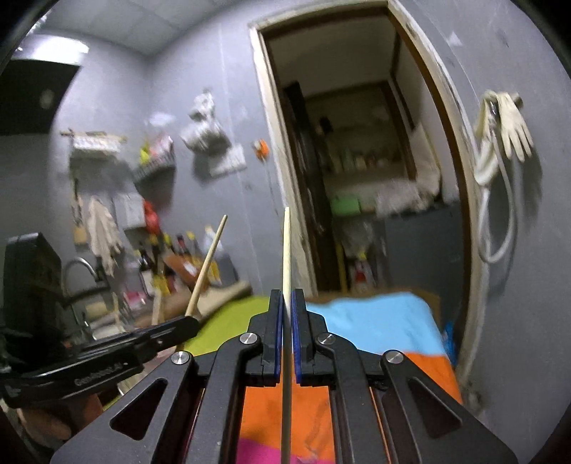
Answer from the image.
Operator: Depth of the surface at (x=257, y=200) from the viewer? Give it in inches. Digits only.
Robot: 32.6
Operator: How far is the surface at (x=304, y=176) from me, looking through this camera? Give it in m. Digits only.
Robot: 1.553
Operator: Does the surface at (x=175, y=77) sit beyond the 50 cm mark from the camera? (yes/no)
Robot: Yes
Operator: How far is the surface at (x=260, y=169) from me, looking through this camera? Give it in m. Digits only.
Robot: 0.806
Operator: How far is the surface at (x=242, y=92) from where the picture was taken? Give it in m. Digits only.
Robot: 0.774
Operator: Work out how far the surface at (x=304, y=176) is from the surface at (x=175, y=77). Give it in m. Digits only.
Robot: 1.116
